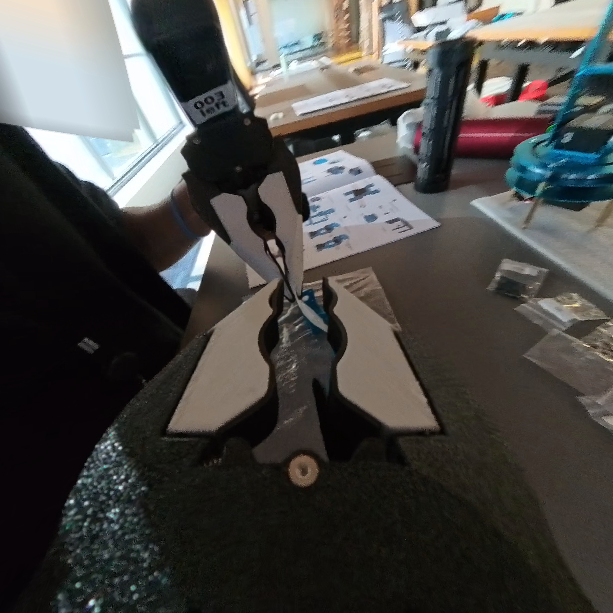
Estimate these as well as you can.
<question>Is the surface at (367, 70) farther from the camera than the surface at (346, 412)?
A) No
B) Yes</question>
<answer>B</answer>
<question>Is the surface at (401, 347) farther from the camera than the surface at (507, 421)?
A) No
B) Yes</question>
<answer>A</answer>
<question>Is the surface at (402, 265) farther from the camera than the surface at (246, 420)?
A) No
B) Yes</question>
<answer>B</answer>
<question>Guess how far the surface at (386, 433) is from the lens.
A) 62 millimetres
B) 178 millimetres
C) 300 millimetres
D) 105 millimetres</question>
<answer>A</answer>
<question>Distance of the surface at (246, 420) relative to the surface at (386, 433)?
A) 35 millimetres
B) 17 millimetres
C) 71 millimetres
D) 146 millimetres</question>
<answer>A</answer>
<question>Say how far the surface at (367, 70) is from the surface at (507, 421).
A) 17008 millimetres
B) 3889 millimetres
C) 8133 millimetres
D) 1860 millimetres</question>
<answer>D</answer>
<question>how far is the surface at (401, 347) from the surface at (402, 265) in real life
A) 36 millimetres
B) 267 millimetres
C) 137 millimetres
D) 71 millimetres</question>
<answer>B</answer>
